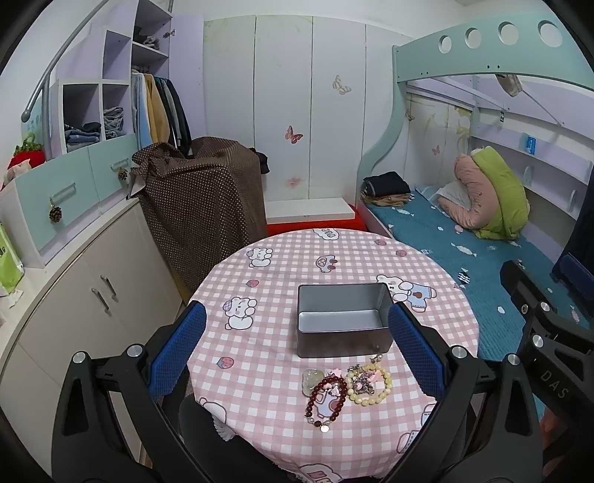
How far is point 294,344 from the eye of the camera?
0.331 m

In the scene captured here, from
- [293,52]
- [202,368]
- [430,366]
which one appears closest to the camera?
[430,366]

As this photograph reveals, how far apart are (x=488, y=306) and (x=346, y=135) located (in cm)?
140.2

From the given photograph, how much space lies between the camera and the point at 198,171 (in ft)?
2.756

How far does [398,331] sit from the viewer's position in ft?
0.307

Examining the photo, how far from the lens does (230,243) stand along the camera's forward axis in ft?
3.149

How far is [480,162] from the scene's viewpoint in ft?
3.638

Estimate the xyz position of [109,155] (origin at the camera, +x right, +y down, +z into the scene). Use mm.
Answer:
(-802, -357, 673)

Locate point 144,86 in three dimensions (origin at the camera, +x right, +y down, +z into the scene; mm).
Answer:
(-778, -776, 764)

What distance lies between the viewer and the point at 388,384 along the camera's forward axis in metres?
0.253

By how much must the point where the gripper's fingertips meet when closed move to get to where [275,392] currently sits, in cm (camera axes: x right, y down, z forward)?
(-2.9, 17.2, 12.6)

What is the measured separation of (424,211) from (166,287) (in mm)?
1687

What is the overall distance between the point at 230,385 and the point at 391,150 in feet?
5.871

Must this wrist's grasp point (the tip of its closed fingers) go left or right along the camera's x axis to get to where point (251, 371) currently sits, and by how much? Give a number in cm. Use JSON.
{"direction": "left", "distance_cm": 6.6}

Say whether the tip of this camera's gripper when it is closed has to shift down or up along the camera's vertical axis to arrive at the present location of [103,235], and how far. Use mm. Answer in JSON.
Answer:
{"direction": "up", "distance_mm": 48}

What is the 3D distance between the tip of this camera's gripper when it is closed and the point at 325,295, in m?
0.243

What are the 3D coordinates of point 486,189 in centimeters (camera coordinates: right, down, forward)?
(119.4, -31.4, 104.9)

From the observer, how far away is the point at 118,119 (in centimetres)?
74.5

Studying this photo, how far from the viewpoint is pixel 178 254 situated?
1021 mm

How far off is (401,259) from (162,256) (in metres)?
1.083

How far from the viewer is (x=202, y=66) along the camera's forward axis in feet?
3.631

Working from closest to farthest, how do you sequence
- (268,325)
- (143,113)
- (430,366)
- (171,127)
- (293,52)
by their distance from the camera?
1. (430,366)
2. (268,325)
3. (143,113)
4. (171,127)
5. (293,52)

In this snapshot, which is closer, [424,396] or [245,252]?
[424,396]

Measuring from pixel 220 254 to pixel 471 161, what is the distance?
167.6 cm

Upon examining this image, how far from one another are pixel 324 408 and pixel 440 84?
210.4 centimetres

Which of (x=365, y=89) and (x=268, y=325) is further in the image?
(x=365, y=89)

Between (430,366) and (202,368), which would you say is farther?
(202,368)
